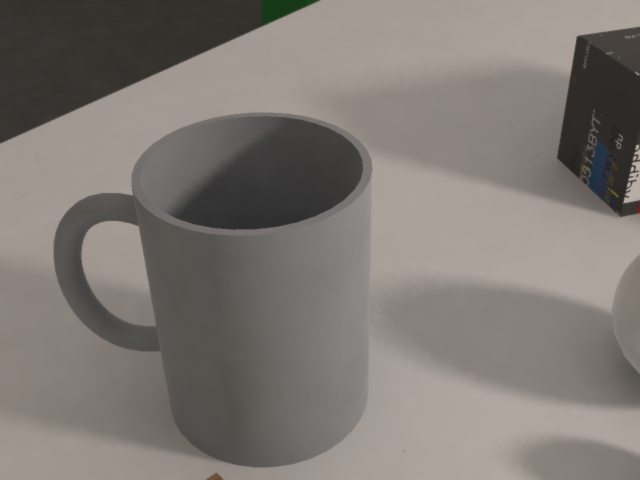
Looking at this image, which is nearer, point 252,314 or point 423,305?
point 252,314

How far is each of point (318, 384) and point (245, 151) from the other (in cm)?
9.1

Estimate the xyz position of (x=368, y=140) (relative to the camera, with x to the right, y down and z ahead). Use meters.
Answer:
(0.029, -0.059, 0.502)

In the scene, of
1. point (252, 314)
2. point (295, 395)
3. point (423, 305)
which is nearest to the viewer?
point (252, 314)

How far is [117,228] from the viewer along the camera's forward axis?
431 millimetres

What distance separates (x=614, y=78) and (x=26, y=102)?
174.0 cm

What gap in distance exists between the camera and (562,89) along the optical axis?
55.3 cm

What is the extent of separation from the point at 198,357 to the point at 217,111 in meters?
0.285

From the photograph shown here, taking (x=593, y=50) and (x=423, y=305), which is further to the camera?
(x=593, y=50)

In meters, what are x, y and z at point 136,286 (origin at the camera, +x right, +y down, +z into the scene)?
(-0.085, 0.022, 0.392)

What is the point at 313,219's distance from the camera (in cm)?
25.1

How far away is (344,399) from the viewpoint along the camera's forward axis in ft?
0.994

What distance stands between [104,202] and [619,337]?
0.646ft

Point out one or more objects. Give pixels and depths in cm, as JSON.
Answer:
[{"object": "mug", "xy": [246, 293], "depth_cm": 25.8}]

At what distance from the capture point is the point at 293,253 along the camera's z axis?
25.2 cm

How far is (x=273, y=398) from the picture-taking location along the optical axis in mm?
284

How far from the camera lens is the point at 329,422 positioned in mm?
302

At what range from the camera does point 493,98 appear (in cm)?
54.4
